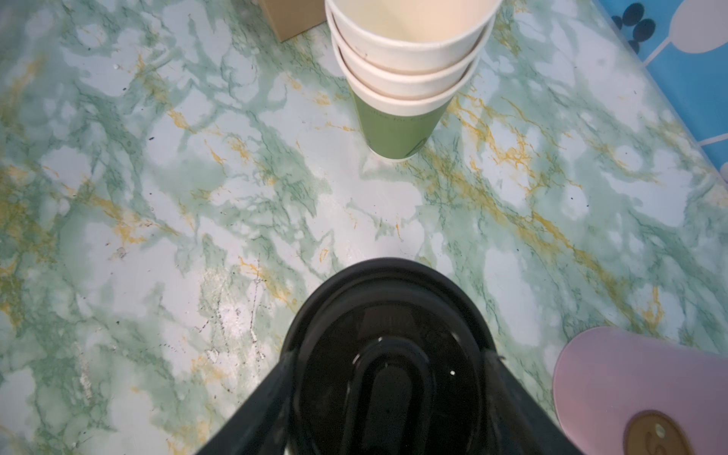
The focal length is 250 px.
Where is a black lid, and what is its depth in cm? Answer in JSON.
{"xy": [388, 332], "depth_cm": 9.1}
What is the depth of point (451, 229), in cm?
24.0
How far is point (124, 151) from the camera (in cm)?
24.3
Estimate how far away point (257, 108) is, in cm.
25.6
